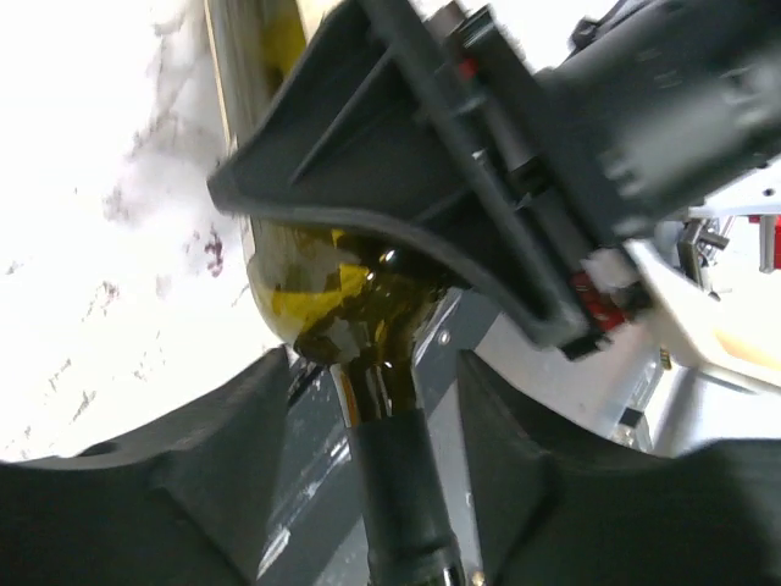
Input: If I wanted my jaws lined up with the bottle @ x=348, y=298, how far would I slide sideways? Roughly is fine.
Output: 7 mm to the left.
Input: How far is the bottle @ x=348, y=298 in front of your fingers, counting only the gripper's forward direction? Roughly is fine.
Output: About 12 mm.
